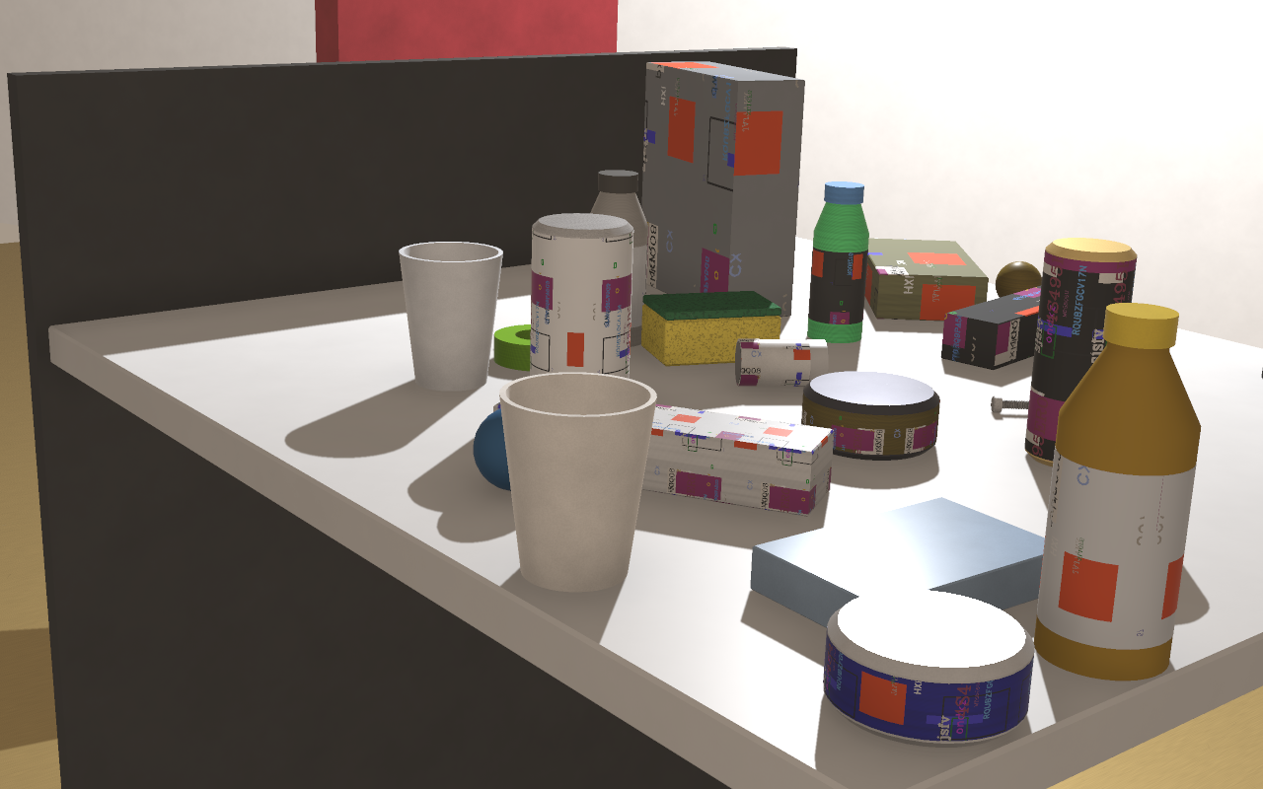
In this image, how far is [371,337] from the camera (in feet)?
4.067

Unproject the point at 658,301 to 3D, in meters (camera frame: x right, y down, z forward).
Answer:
(0.020, -0.069, 1.207)

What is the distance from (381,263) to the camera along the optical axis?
1414 mm

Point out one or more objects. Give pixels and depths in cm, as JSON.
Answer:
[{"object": "ball", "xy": [1016, 278], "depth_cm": 138.2}, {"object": "bottle", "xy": [1119, 505], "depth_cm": 69.1}]

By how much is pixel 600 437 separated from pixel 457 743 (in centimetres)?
91.4

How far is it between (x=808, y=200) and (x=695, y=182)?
9.291ft

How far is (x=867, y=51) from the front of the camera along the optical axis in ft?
13.047

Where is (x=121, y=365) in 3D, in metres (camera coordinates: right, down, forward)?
(-0.357, -0.020, 1.145)

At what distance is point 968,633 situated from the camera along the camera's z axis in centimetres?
67.2

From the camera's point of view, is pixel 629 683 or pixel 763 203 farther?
pixel 763 203

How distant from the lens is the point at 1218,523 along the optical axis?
0.907m

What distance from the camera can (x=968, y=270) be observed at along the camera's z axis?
53.56 inches

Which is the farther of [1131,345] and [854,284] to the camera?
[854,284]

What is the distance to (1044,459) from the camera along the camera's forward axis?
0.991 metres

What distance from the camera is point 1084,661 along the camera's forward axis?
0.715m

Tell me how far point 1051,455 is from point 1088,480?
29.7 centimetres

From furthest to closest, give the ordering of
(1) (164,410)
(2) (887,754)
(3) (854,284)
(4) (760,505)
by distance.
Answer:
(3) (854,284) > (1) (164,410) > (4) (760,505) > (2) (887,754)

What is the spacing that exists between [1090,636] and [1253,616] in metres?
0.123
